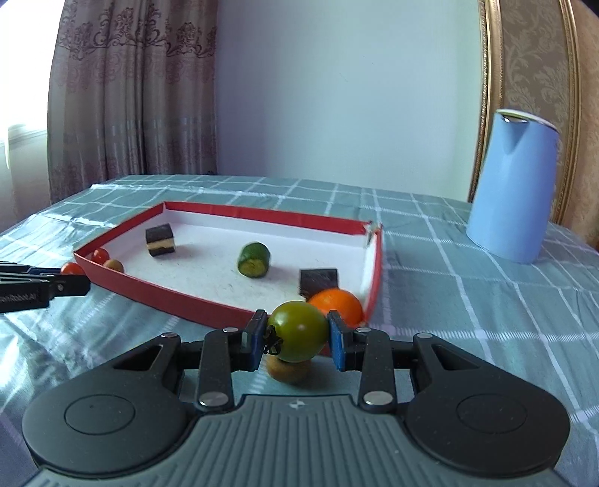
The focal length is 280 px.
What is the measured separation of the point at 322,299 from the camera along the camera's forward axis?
0.205 m

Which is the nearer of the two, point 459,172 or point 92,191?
point 92,191

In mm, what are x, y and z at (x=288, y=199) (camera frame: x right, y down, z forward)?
(-14, -96, 528)

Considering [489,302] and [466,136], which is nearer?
[489,302]

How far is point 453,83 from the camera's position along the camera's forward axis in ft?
2.555

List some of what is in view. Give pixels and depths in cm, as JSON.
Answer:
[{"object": "green tomato", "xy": [298, 331], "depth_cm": 12.3}, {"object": "tray", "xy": [210, 311], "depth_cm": 20.5}, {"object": "light blue kettle", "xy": [511, 187], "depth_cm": 32.4}]

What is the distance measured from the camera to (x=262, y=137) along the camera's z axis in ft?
4.105

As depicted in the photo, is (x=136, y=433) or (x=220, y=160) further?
(x=220, y=160)

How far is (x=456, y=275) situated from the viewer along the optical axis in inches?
11.97

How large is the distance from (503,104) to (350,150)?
2.131 feet

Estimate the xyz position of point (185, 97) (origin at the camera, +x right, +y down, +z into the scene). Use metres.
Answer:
(-0.529, -0.732, 1.135)

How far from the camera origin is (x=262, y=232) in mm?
377

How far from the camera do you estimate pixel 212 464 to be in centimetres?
3.7

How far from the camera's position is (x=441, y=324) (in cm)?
22.7

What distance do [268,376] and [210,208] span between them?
27.7cm

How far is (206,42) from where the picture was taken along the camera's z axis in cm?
110.5

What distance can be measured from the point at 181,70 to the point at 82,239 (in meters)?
1.102

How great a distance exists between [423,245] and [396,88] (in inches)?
32.82
